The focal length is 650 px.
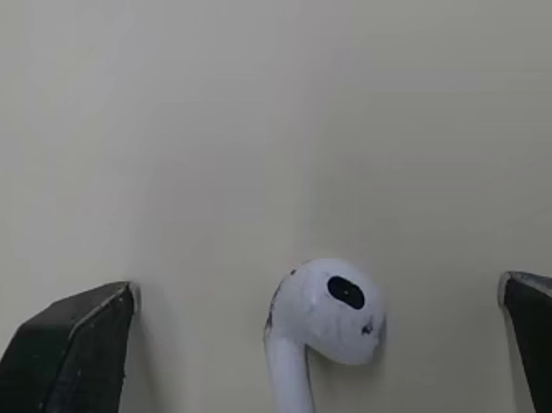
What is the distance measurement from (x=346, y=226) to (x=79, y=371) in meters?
0.05

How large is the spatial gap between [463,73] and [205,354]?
0.06m

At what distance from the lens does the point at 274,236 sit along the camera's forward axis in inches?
4.09

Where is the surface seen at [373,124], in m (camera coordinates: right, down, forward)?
(0.016, -0.013, 0.106)

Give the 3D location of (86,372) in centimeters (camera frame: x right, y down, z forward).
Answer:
(-2.3, 2.0, 7.6)

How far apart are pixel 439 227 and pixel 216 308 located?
0.04m

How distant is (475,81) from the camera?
107 millimetres

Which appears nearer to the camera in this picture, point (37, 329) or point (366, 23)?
point (37, 329)

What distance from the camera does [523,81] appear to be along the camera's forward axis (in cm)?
10.7

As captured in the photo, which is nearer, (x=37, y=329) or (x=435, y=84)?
(x=37, y=329)

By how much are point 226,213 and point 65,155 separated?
28 mm

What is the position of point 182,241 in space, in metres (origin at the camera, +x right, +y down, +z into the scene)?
(-0.015, 0.006, 0.104)

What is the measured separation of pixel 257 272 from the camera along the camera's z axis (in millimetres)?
103

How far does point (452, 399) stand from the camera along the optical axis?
0.334ft

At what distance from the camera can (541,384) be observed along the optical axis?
0.09m

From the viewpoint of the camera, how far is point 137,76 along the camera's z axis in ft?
0.35

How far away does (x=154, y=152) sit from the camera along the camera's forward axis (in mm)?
105

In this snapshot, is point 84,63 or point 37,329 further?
point 84,63

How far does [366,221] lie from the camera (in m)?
0.10

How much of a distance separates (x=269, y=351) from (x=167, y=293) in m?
0.02

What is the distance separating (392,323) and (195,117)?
0.05m
